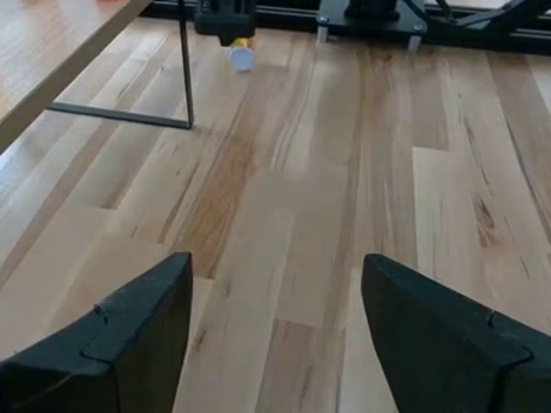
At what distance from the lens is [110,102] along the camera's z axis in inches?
17.09

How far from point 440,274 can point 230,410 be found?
0.16 m

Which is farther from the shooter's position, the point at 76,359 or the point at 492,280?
the point at 492,280

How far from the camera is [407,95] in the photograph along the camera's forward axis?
1.502 feet

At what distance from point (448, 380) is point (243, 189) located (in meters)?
0.29

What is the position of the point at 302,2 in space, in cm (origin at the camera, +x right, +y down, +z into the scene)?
(3.4, -26.3, 57.0)

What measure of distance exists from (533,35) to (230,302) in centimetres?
47.0

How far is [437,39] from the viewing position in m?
0.53

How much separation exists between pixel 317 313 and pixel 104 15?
8.49 inches

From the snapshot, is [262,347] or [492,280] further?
[492,280]

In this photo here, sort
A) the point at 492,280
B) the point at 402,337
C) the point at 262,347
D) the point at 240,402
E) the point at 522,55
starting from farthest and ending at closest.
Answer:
the point at 522,55, the point at 492,280, the point at 262,347, the point at 240,402, the point at 402,337

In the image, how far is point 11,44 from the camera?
21.4 cm

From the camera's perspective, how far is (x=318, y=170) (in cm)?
37.5

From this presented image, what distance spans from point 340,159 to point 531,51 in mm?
305

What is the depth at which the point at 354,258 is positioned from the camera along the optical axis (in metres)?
0.31

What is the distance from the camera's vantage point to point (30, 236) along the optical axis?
0.31m

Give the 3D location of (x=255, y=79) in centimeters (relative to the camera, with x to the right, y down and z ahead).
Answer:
(-2.2, -13.6, 47.2)

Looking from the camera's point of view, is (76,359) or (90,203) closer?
(76,359)

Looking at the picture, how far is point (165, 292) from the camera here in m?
0.08

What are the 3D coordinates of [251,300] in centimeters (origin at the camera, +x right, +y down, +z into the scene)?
(-1.6, 6.0, 28.6)

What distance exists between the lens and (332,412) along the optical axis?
0.24 m

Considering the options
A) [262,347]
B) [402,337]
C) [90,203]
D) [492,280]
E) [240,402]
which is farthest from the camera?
[90,203]

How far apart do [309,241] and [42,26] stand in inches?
8.40
